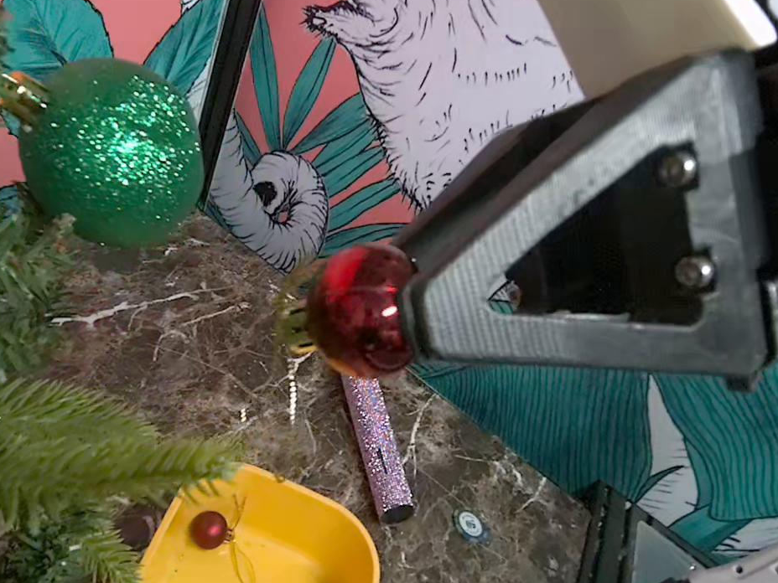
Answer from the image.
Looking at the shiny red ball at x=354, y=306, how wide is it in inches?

0.7

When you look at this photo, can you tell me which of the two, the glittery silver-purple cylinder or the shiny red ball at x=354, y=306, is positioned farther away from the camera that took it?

glittery silver-purple cylinder

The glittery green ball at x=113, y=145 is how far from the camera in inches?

6.7

